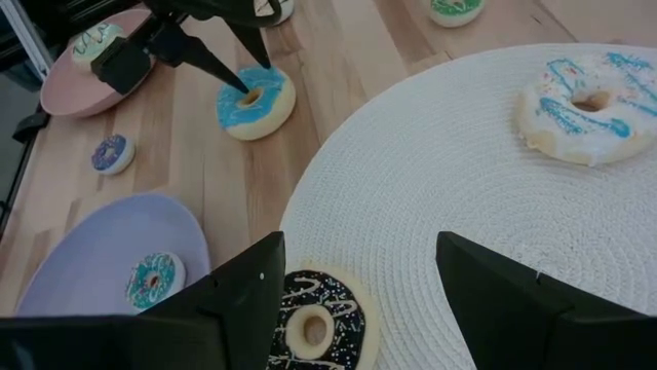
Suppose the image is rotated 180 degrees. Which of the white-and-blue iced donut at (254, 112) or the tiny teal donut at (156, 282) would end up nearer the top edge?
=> the tiny teal donut
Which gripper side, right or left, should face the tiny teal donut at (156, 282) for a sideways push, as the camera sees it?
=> left
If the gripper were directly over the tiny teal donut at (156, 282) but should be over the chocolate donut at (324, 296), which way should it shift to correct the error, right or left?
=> right
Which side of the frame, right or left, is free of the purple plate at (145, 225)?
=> right
